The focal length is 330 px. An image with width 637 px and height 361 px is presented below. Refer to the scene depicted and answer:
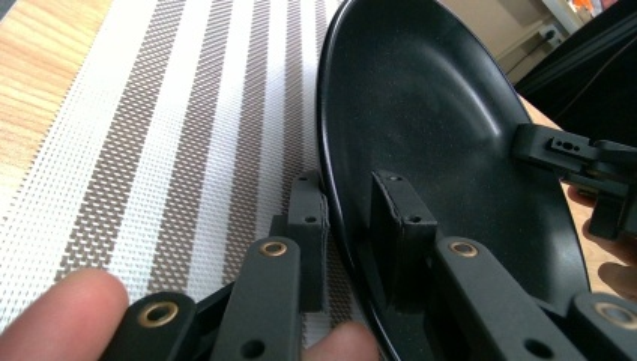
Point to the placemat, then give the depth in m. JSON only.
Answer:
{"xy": [173, 136], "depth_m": 0.123}

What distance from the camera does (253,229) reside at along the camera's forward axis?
12.5cm

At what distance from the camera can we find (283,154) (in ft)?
0.496

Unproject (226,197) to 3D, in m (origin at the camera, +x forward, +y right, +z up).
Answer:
(0.124, -0.035, -0.006)

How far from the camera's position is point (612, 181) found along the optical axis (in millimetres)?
209

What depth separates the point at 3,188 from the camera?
0.284ft

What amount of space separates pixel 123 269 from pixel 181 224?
0.85 inches

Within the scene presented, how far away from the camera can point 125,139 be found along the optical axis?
111 mm

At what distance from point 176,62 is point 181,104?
0.072 feet

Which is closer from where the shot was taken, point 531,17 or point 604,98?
point 604,98

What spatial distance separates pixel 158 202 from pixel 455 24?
0.657 ft

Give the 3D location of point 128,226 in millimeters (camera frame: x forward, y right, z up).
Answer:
(100, -59, -14)

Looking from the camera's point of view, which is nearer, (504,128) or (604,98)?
(504,128)

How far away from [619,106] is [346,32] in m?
1.400

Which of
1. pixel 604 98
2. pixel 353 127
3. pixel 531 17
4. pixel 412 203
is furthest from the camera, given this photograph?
pixel 531 17

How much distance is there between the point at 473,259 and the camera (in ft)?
0.219

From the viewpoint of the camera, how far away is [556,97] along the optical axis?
1340 millimetres

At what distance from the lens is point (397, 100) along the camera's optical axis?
0.611ft
